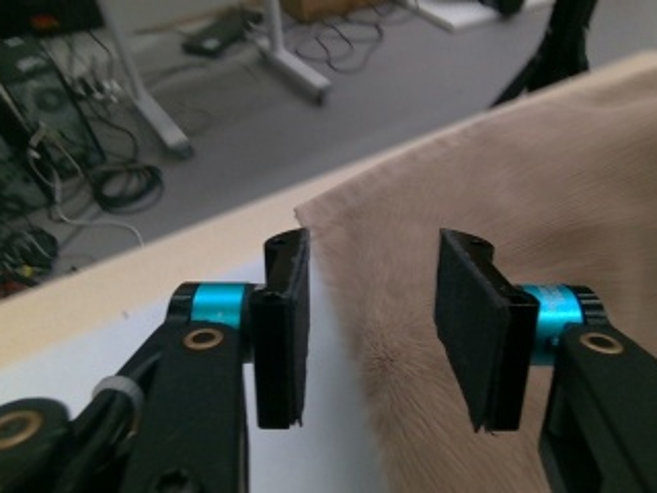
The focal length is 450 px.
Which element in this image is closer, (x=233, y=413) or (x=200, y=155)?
(x=233, y=413)

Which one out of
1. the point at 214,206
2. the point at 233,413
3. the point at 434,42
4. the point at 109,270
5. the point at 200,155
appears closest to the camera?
the point at 233,413

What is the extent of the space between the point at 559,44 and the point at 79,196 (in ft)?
4.812

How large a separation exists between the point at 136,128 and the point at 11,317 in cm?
146.6

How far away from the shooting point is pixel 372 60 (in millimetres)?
1875

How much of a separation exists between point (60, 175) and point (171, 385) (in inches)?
63.58

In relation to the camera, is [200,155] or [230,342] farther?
[200,155]

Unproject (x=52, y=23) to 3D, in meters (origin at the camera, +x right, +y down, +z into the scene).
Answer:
(-1.146, -0.925, 1.841)

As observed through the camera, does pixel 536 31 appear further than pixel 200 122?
Yes

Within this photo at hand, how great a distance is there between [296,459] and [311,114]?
1518 mm

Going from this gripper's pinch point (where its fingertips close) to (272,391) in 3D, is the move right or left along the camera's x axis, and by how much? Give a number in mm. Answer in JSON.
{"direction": "left", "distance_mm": 20}

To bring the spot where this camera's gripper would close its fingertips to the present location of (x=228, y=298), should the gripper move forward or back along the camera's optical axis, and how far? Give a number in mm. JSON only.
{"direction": "back", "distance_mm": 33}

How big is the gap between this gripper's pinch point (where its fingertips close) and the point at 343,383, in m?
0.176

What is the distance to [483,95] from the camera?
5.454 ft

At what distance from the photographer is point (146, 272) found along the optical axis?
13.72 inches

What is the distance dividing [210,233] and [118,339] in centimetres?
11.4

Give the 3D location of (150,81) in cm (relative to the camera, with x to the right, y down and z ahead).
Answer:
(-74.0, -68.9, 185.4)

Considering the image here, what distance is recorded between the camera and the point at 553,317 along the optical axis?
7.7 cm

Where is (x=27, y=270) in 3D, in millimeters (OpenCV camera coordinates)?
(-808, 63, 1192)

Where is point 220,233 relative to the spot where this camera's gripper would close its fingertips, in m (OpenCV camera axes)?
(-0.101, -0.019, 0.262)

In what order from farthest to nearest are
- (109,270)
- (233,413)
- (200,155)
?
(200,155), (109,270), (233,413)

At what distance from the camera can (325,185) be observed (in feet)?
1.333

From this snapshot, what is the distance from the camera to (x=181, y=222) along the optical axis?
130.2 cm

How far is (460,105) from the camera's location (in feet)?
5.322

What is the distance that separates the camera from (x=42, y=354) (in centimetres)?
29.6

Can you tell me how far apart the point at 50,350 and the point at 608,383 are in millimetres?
331

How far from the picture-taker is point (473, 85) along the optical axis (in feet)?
5.607
